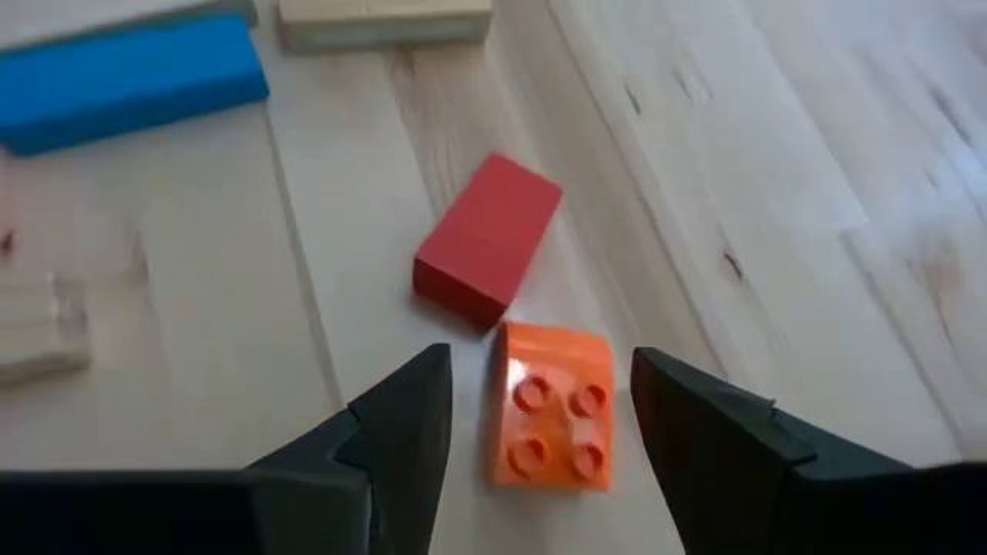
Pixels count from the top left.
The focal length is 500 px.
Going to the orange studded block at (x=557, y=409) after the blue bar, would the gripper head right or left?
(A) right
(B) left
(A) right
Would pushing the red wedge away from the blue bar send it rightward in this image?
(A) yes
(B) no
(A) yes
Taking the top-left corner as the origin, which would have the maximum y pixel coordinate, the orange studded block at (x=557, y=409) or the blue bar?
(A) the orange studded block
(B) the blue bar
(A) the orange studded block
